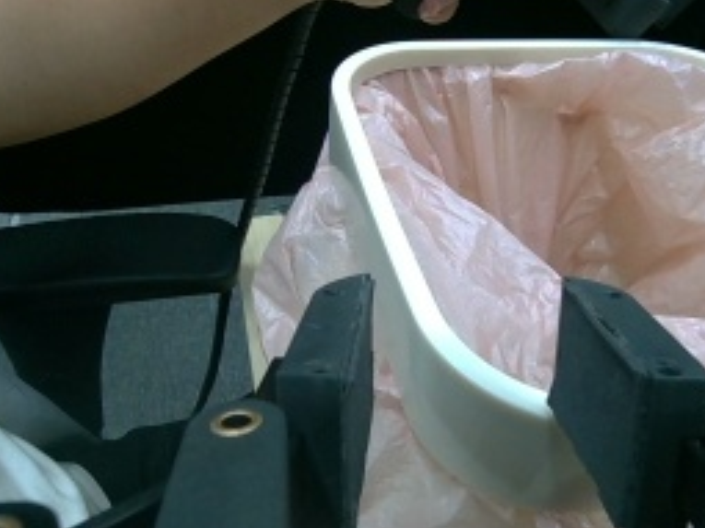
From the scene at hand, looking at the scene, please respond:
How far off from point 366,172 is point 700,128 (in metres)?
0.147

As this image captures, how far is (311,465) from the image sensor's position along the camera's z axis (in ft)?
0.248

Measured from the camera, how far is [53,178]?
4.245ft

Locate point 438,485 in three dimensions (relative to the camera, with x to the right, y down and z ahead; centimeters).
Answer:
(1.9, 4.8, 12.9)

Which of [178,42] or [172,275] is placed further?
[172,275]

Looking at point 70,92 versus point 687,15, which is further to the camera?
point 687,15

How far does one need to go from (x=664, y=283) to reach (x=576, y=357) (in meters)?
0.179

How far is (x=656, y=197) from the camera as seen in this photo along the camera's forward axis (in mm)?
234

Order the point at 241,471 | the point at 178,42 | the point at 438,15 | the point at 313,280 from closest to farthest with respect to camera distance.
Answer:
the point at 241,471 < the point at 313,280 < the point at 438,15 < the point at 178,42

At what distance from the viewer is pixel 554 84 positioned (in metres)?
0.241

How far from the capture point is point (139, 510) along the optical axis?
2.65 inches

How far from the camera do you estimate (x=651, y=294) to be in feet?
0.790

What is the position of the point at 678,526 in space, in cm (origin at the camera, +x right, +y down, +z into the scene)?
(4.1, 3.3, 7.1)

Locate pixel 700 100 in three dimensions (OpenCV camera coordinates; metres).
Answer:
(0.139, -0.065, 0.228)

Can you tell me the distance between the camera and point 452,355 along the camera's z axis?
0.098 meters

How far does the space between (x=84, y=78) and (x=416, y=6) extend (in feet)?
0.663

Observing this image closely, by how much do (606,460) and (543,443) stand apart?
18mm

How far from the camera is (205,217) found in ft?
1.808

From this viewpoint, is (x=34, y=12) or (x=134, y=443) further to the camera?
(x=134, y=443)

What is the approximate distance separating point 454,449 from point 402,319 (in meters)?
0.028

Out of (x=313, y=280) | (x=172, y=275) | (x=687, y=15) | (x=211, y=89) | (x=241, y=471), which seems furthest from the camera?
(x=687, y=15)

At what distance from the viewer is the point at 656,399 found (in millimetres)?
66

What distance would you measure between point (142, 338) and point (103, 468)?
2.898 feet
